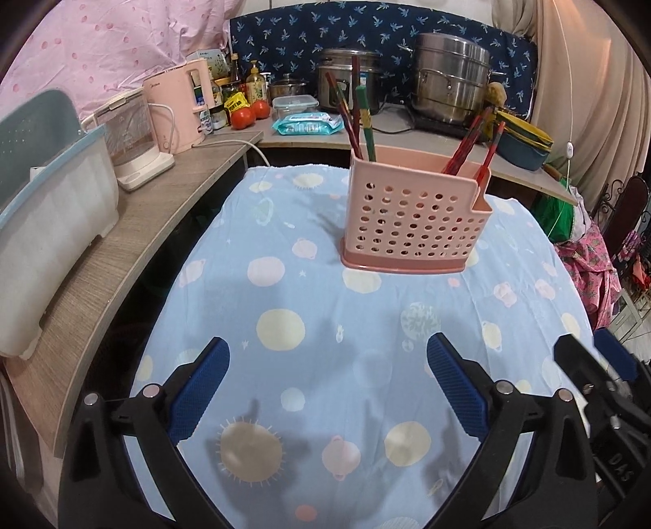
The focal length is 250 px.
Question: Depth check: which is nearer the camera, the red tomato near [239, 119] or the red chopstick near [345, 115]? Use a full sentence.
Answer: Of the red tomato near [239, 119] and the red chopstick near [345, 115], the camera is closer to the red chopstick.

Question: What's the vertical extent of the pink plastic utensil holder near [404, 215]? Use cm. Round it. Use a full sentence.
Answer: The pink plastic utensil holder near [404, 215] rises 14 cm from the table.

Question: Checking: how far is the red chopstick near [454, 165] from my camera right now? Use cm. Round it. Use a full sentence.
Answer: The red chopstick near [454, 165] has a depth from the camera of 26 cm.

